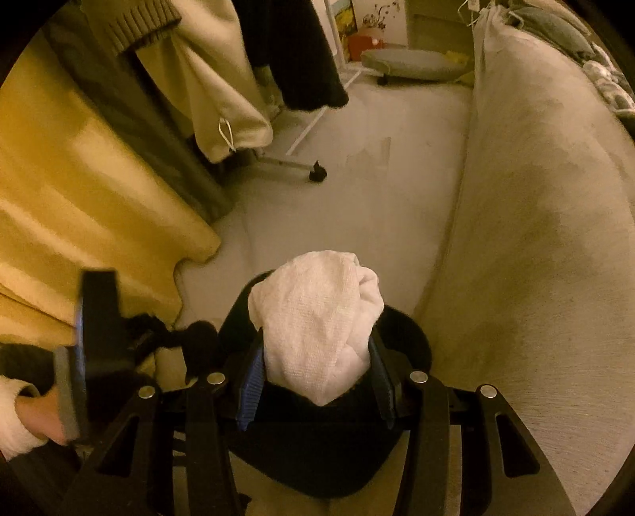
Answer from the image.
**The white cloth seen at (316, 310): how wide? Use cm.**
5.8

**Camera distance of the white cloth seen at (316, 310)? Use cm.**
10.4

